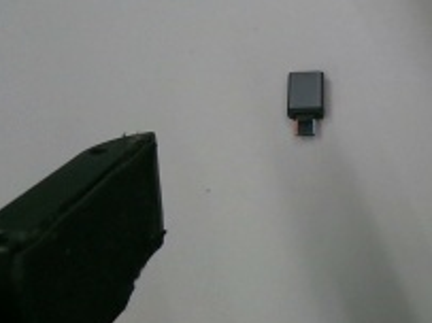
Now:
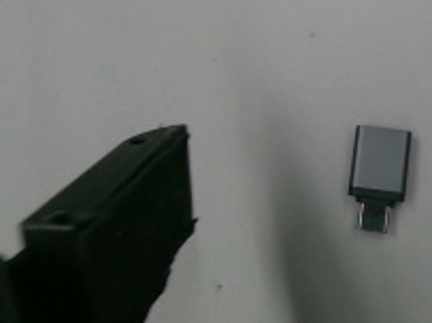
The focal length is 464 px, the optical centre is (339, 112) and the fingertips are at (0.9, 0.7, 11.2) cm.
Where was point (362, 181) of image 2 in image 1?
[295, 105]
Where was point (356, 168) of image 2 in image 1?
[290, 98]
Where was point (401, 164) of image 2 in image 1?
[319, 91]
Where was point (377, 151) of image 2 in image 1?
[303, 86]
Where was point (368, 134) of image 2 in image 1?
[296, 77]
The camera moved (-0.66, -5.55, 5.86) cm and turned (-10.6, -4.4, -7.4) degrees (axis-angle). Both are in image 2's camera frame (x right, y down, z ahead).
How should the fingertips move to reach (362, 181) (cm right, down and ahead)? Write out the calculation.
In image 1: (295, 105)
Lens distortion: small
Corrected for the turn = (295, 105) rotated by (10.6, 4.4, 7.4) degrees = (337, 15)
Shift in y = 15 − 181 = -166 px
Pixels from centre = 15 − 112 = -97 px
Depth = (focal length × move down − pixels from centre × move ahead) ÷ shift = (464 × (-5.55) − (-97) × 5.86) ÷ (-166) = (-2575.2 − (-568.42)) ÷ (-166) = -2006.78 ÷ (-166) = 12.1 cm
Right of the camera = (x − centre x) × depth ÷ focal length = (362 − 339) × 12.1 ÷ 464 = 0.6 cm
Down from the camera = (y − centre y) × depth ÷ focal length = (181 − 112) × 12.1 ÷ 464 = 1.8 cm
From the fingertips = (right, down, depth) − fingertips = (0.6, 1.8, 12.1) − (0.9, 0.7, 11.2) = (-0.3, 1.1, 0.9) cm
Would the fingertips close on that exact spot? maybe
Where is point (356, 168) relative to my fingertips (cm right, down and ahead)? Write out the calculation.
In image 1: (290, 98)
Lens distortion: small
Corrected for the turn = (290, 98) rotated by (10.6, 4.4, 7.4) degrees = (333, 7)
Shift in y = 7 − 168 = -161 px
Pixels from centre = 7 − 112 = -105 px
Depth = (focal length × move down − pixels from centre × move ahead) ÷ shift = (464 × (-5.55) − (-105) × 5.86) ÷ (-161) = (-2575.2 − (-615.3)) ÷ (-161) = -1959.9 ÷ (-161) = 12.2 cm
Right of the camera = (x − centre x) × depth ÷ focal length = (356 − 339) × 12.2 ÷ 464 = 0.4 cm
Down from the camera = (y − centre y) × depth ÷ focal length = (168 − 112) × 12.2 ÷ 464 = 1.5 cm
From the fingertips = (right, down, depth) − fingertips = (0.4, 1.5, 12.2) − (0.9, 0.7, 11.2) = (-0.5, 0.8, 1.0) cm
Would the fingertips close on that exact spot? maybe
